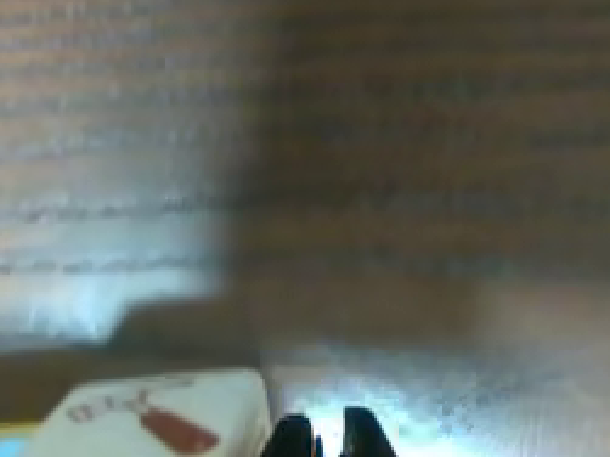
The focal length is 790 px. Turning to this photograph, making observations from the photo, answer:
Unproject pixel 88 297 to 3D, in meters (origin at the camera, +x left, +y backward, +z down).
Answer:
(0.032, -0.119, 0.010)

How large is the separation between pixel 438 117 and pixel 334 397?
4.4 centimetres

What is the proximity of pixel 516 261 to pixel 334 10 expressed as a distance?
1.73 inches

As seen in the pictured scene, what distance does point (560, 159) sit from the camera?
110 millimetres

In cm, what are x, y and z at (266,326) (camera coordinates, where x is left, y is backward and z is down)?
(0.6, -11.7, 1.4)

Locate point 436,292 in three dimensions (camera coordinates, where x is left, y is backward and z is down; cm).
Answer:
(-1.9, -11.5, 0.9)

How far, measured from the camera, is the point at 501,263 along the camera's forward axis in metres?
0.113

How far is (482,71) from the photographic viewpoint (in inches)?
4.27

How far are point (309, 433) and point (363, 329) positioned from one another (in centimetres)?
3.1

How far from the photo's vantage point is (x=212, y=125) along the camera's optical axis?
0.369ft

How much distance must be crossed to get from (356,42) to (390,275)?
34 millimetres

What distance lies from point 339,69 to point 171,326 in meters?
0.045

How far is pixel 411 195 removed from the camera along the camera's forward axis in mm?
112

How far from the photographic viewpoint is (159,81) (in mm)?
112

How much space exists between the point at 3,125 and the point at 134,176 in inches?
0.81

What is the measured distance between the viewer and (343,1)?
108 mm

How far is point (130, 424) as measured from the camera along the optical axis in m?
0.106

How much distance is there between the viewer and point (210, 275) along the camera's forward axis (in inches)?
4.59
